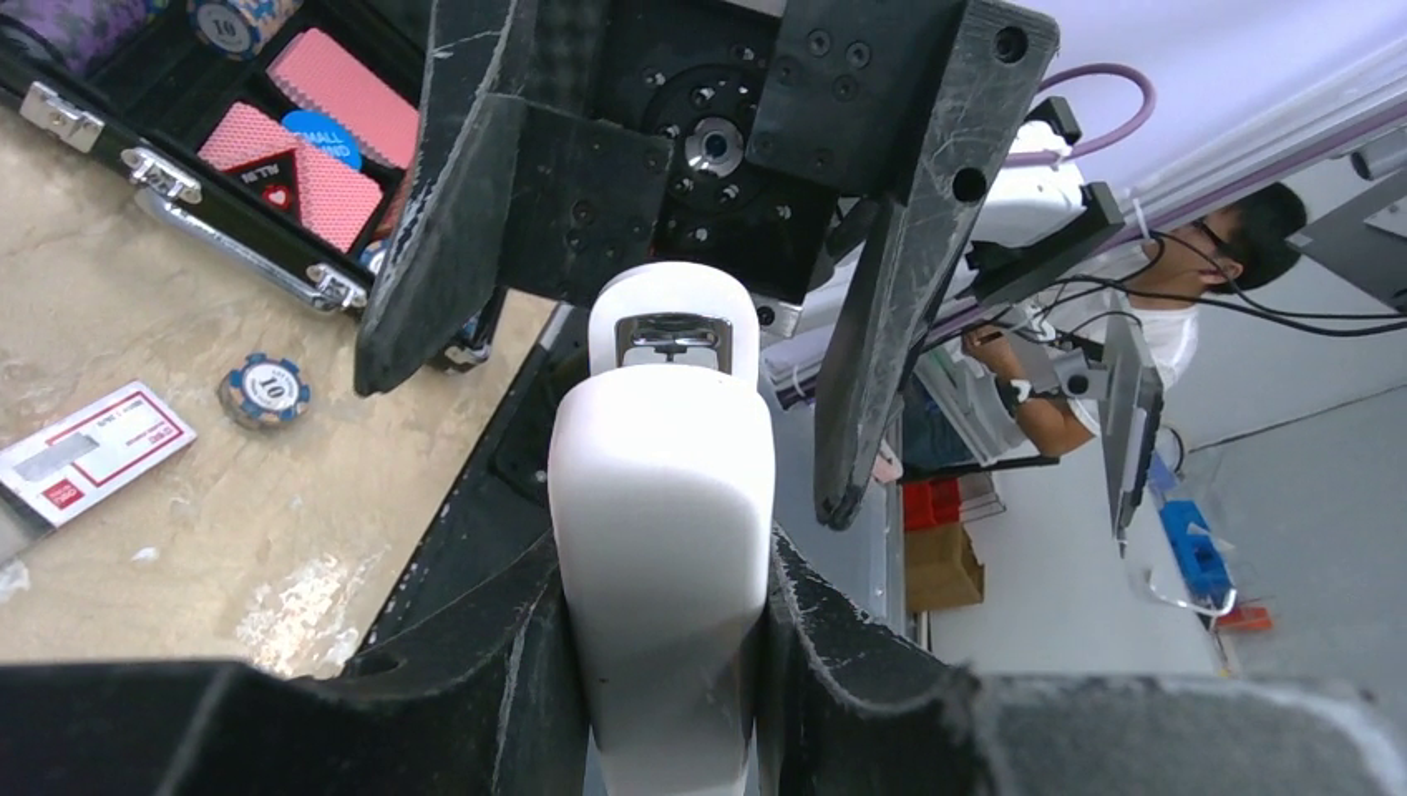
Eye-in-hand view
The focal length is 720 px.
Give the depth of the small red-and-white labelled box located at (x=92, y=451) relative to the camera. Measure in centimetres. 31 cm.
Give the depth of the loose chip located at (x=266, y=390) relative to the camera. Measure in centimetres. 38 cm.
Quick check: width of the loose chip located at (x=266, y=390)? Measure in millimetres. 42 mm.
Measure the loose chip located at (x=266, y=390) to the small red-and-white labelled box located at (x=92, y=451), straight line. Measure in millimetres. 81 mm.
